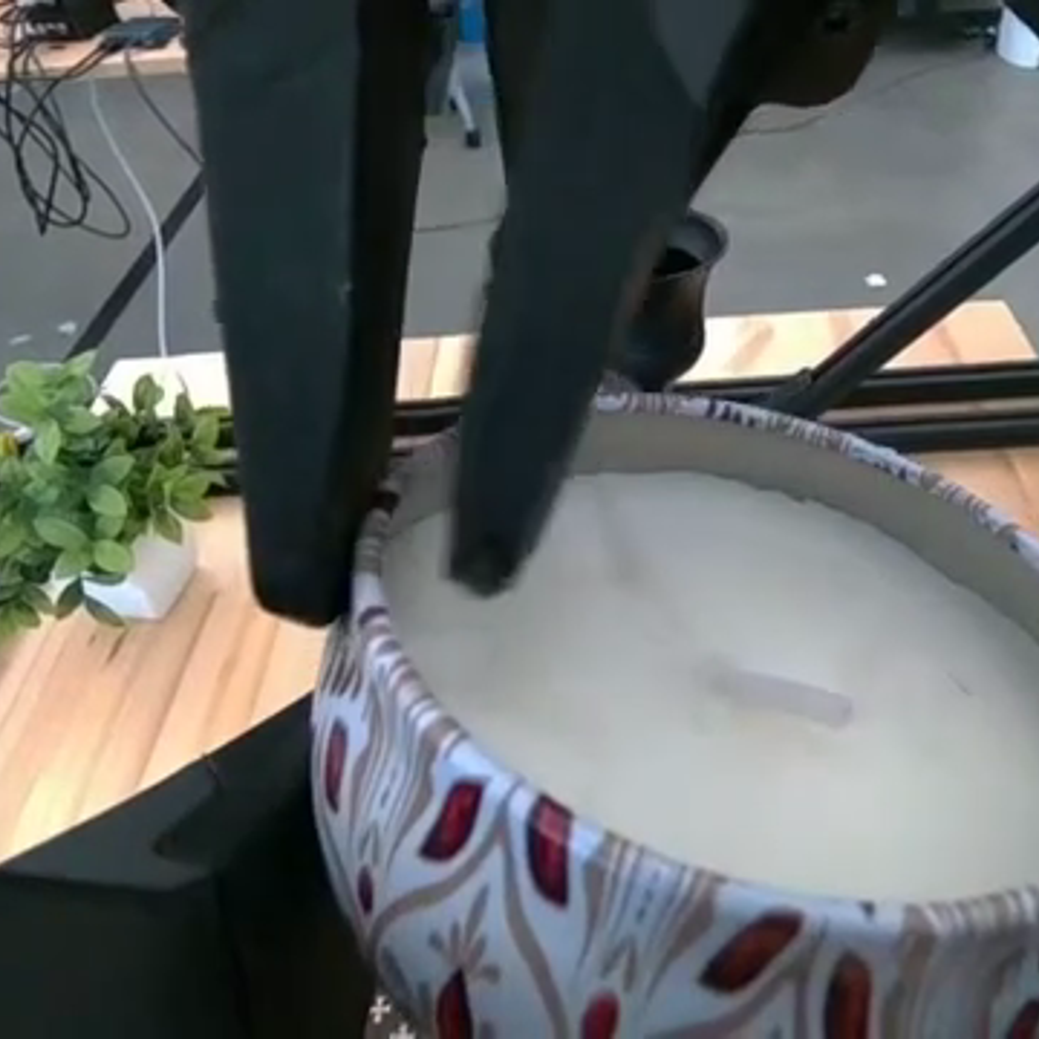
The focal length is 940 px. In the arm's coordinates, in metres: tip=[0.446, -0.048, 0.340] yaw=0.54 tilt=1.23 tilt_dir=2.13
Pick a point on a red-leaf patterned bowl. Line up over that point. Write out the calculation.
Red-leaf patterned bowl: at (743, 694)
Where the gripper would land: (691, 691)
Gap right in the picture ≈ 0.004 m
Gap up in the picture ≈ -0.015 m
Picture right, in the arm's axes = (cos(yaw), sin(yaw)) = (cos(0.54), sin(0.54)) = (0.858, 0.514)
Picture up, in the arm's axes = (-sin(yaw), cos(yaw)) = (-0.514, 0.858)
Move = gap right × picture right + gap up × picture up = 0.004 × (0.858, 0.514) + (-0.015) × (-0.514, 0.858) = (0.011, -0.011) m
New position = tip + move = (0.446, -0.048) + (0.011, -0.011) = (0.457, -0.059) m
Length of the move = √(0.011² + (-0.011)²) = 0.016 m
Already lined up (within 0.02 m)? 0.016 < 0.02, so yes
